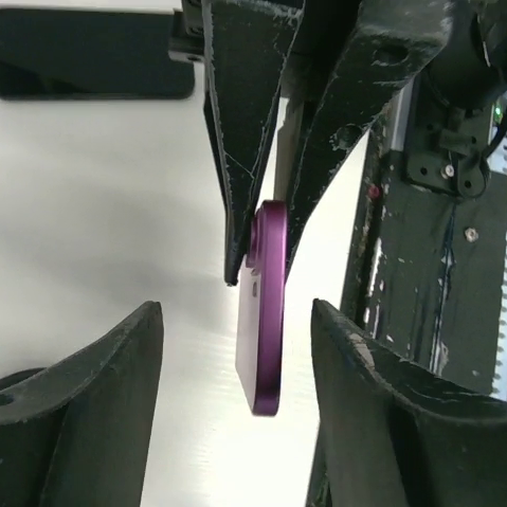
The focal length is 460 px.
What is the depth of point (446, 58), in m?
0.35
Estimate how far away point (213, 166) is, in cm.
34.8
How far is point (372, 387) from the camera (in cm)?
8.1
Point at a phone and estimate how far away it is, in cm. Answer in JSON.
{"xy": [68, 54], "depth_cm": 33.5}
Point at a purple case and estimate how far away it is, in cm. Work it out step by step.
Location: (261, 306)
Endpoints: (256, 414), (264, 201)
Apparent span = sqrt((264 - 256)**2 + (414 - 201)**2) = 213 px
Real span ~ 6.7 cm
Distance = focal length * real span / apparent span = 460 * 6.7 / 213 = 14.5 cm
